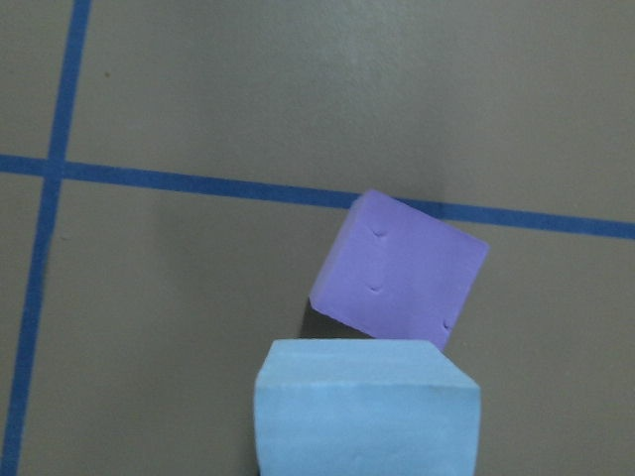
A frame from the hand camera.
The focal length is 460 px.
Prompt: Distance of point (505, 291) from the lens? Report lengths in centimetres. Answer in JSON.
Response: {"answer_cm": 26.8}

Prompt: Find the distance between point (134, 411) and point (505, 291). Report lengths in centimetres. Answer in JSON.
Response: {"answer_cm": 22.2}

Prompt: Depth of point (166, 457) from the viewer? Report lengths in centimetres. Answer in JSON.
Response: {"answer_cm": 25.3}

